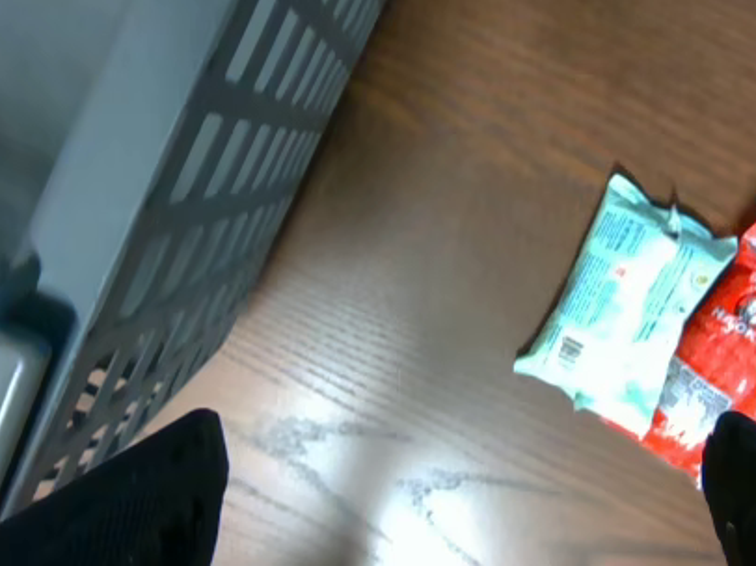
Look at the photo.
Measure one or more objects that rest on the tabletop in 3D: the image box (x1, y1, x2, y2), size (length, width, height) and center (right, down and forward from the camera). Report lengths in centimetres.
- white plastic packet: [514, 173, 737, 438]; [13.2, 8.1, 3.1]; [14.6, 1.3, 34.5] cm

